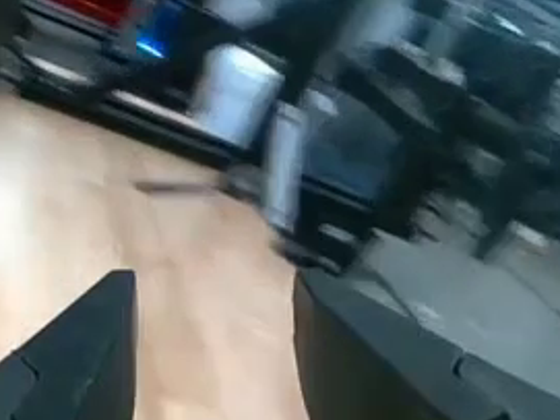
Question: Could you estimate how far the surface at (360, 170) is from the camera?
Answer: approx. 1031 mm

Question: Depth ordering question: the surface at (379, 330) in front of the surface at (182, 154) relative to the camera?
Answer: yes

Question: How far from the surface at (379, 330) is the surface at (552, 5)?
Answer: approx. 5050 mm

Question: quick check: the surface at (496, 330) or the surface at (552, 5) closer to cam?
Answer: the surface at (496, 330)

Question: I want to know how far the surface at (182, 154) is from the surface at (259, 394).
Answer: approx. 418 mm

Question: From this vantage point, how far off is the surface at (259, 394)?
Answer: approx. 446 mm

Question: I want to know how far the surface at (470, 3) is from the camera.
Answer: approx. 4653 mm

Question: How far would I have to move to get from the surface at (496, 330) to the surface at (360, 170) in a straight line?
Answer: approx. 2997 mm

